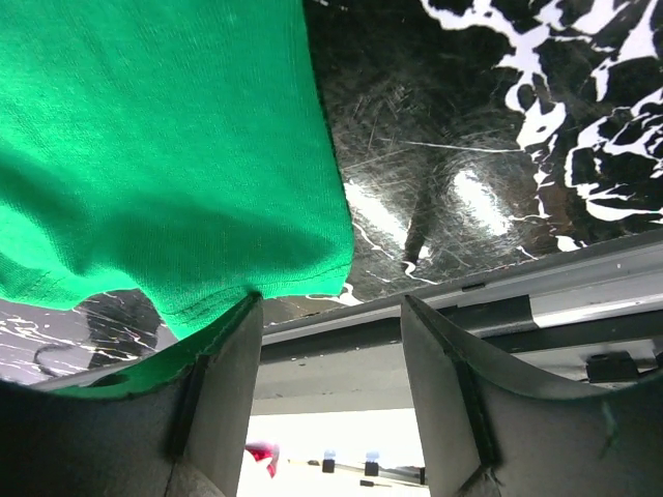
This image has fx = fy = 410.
* **viewer distance to the green cloth @ column 155, row 135:** 9.8 centimetres.
* **the spot at column 295, row 98 camera distance:** 8.5 centimetres.
* **the spot at column 603, row 184 z distance from camera:** 9.9 centimetres.
